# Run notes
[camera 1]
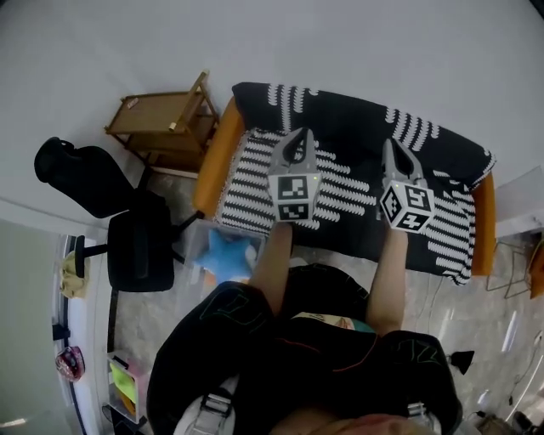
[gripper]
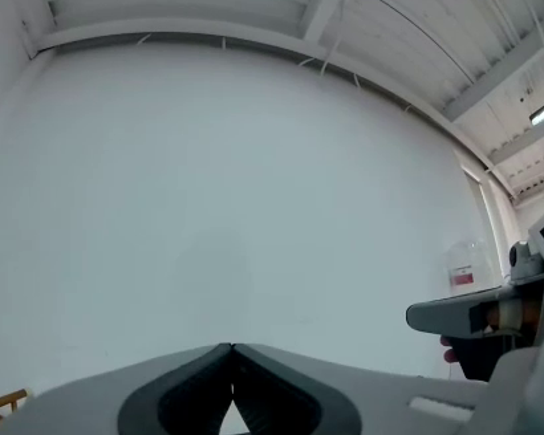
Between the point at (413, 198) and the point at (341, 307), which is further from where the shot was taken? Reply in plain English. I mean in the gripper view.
The point at (413, 198), by depth.
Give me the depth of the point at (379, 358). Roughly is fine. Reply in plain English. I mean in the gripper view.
That's 639 millimeters.
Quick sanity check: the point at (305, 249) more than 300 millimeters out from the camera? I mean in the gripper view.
Yes.
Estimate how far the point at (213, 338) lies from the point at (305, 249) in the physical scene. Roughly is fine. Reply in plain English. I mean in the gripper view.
About 414 millimeters, straight-line.
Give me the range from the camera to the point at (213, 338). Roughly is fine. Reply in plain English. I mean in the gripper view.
Estimated at 469 millimeters.
